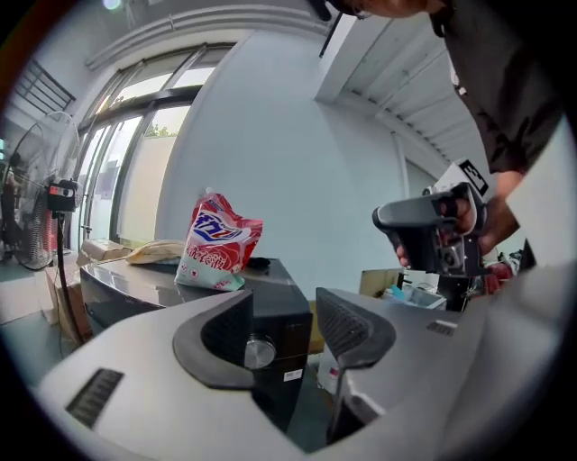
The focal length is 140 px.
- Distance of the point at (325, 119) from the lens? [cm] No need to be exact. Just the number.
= 114
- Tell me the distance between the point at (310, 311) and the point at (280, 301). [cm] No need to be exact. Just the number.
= 7
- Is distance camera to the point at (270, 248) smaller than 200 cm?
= Yes
